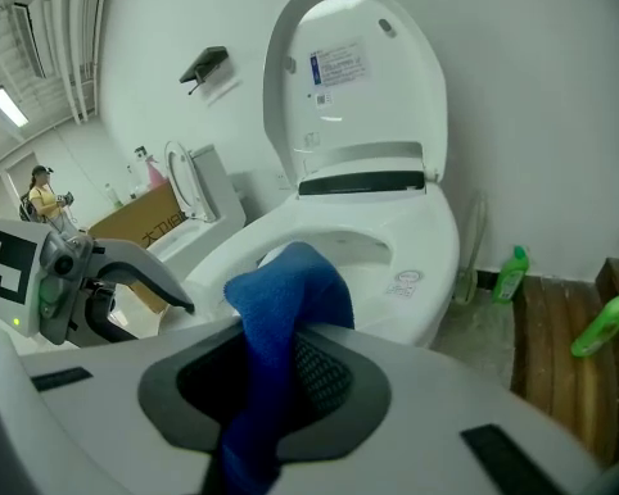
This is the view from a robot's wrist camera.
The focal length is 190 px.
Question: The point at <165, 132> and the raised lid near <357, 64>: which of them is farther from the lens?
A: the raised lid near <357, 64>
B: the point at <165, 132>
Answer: B

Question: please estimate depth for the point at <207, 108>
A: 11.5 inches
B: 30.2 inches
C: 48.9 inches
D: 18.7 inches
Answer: B

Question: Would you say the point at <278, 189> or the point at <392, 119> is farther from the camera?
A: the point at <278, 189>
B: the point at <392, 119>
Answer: A

